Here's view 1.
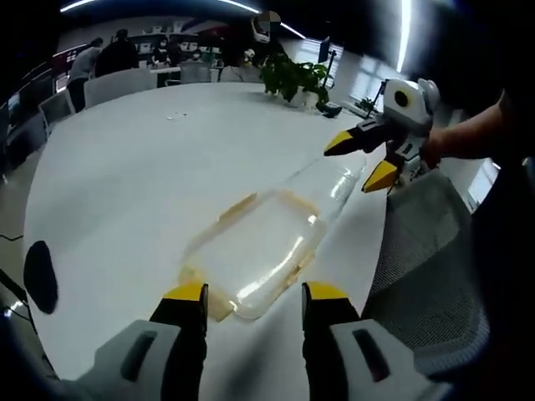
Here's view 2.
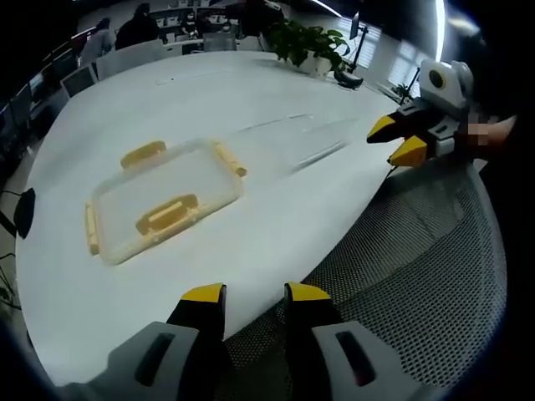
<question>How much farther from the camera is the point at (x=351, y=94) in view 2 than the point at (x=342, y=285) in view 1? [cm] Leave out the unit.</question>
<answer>42.1</answer>
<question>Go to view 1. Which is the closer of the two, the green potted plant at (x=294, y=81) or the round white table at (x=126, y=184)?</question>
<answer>round white table</answer>
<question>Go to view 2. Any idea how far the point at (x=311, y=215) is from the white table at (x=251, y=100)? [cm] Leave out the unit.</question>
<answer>28.6</answer>
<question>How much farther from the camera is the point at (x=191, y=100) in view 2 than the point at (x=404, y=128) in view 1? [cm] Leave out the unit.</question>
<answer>12.7</answer>
